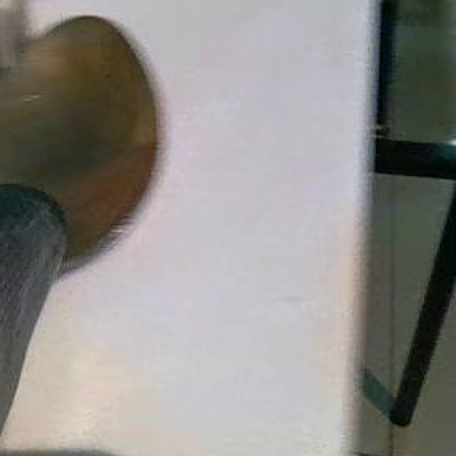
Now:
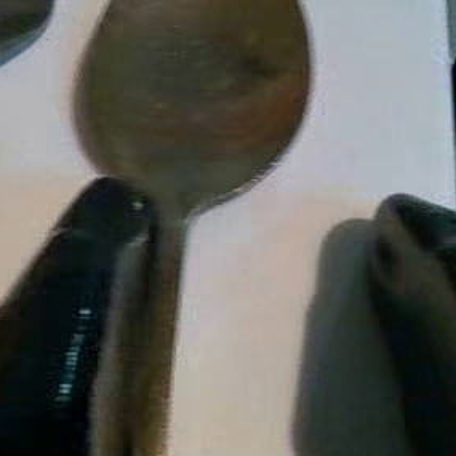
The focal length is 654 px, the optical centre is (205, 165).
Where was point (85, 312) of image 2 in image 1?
on the gripper
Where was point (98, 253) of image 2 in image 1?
on the gripper
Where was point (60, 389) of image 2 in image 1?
on the gripper
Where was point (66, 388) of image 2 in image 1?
on the gripper
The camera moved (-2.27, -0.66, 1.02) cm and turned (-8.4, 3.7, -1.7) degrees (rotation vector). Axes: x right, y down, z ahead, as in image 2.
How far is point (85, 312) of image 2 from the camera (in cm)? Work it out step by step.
In image 1: it moves with the camera, so can't triangulate
Estimated depth ≈ 7.1 cm
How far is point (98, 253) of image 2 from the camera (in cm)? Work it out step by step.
In image 1: it moves with the camera, so can't triangulate
Estimated depth ≈ 8.4 cm
